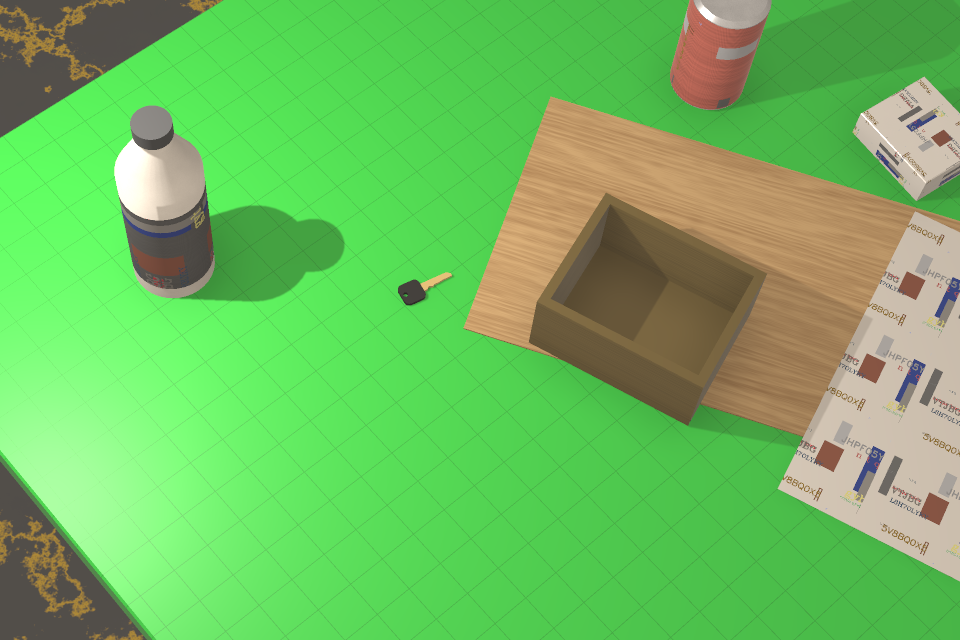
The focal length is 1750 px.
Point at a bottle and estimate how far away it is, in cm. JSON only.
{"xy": [164, 206], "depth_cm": 129.2}
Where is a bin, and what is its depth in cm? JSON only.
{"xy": [646, 306], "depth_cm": 143.3}
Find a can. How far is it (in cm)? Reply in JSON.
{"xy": [717, 50], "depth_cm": 146.1}
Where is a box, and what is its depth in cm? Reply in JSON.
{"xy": [914, 137], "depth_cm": 150.3}
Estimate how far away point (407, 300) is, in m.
1.421
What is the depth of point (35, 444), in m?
1.342
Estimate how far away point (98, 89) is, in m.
1.504
